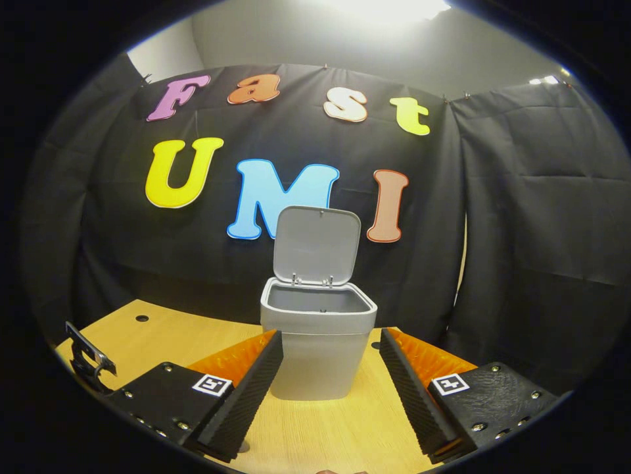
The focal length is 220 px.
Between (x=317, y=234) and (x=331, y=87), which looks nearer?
(x=317, y=234)

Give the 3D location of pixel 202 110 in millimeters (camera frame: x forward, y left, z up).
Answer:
(595, 465, 575)

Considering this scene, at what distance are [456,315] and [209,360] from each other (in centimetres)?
90.8

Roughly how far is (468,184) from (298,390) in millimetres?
967

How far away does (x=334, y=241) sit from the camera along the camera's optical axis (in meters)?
0.475

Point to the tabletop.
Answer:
[317,434]

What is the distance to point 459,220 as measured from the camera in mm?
697

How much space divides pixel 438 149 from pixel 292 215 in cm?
77.1

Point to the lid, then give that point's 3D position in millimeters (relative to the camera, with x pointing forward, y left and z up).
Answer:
(317, 245), at (473, -4, -21)

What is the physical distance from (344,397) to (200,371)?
40.5 centimetres

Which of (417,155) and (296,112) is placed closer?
(296,112)

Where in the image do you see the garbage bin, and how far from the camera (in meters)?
[317, 342], 0.270 meters

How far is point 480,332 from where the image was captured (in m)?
0.526

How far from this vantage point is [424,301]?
0.756m

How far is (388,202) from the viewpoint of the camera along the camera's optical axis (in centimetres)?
72.3

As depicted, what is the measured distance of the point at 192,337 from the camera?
48.0cm

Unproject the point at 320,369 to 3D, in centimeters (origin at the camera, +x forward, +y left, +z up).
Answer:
(28.3, -0.3, -25.1)

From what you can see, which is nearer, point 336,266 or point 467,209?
point 336,266

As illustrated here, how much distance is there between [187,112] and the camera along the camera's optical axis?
58.1 centimetres

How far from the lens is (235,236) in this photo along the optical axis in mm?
642
